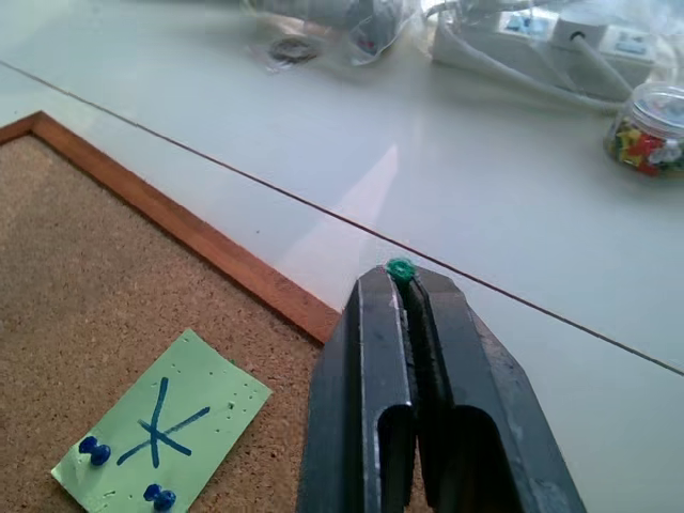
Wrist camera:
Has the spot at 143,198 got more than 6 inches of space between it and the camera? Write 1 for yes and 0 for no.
1

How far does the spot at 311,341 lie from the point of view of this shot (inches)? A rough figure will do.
8 inches

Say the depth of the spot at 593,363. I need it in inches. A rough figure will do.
8 inches

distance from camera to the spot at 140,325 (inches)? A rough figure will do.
8 inches

